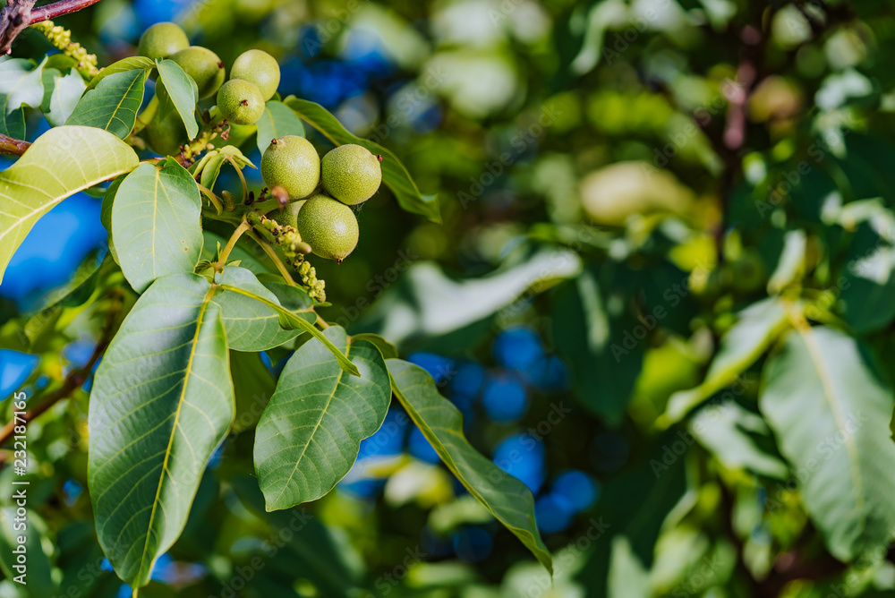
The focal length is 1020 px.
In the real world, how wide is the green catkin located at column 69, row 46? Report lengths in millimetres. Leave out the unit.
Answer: 10
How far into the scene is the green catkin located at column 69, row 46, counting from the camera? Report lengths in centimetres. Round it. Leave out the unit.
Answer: 67
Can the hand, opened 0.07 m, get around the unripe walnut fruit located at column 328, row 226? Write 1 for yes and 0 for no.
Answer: 1
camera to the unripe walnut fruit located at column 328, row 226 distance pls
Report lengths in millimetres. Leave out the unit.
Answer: 616
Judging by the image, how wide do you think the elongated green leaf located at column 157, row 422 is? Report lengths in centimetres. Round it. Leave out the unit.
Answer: 7
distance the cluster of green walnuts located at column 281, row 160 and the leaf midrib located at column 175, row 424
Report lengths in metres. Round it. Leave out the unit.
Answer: 0.18
